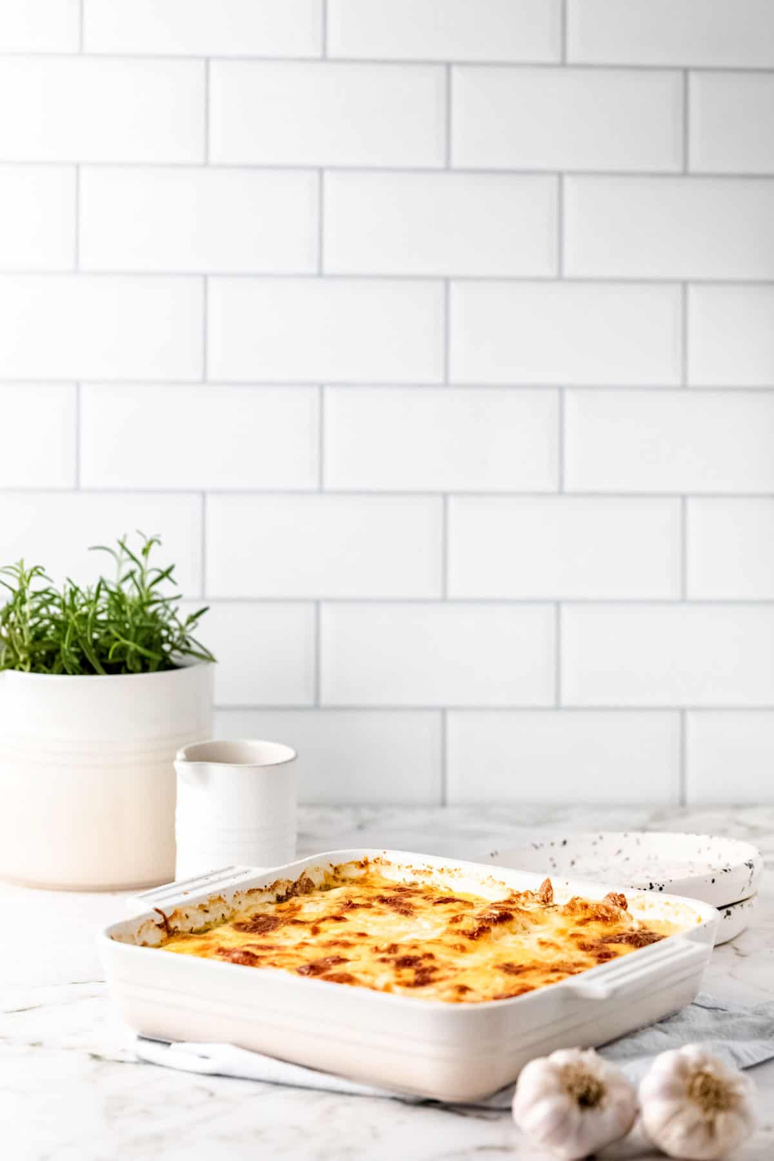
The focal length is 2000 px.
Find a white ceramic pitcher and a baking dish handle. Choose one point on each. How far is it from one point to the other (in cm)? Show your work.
White ceramic pitcher: pixel (235, 805), depth: about 119.5 cm
Baking dish handle: pixel (640, 969), depth: about 94.5 cm
Offset in the image plane: about 21.6 cm
Depth offset = 119.5 - 94.5 = 25.0 cm
Total distance = sqrt(offset in the image plane^2 + depth offset^2) = sqrt(21.6^2 + 25.0^2) = 33.0 cm
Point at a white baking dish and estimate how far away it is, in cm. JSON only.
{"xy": [400, 1021], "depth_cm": 90.0}
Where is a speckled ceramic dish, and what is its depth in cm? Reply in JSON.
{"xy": [646, 863], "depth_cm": 128.7}
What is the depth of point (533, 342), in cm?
150.2
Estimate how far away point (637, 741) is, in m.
1.52
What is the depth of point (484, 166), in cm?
149.4
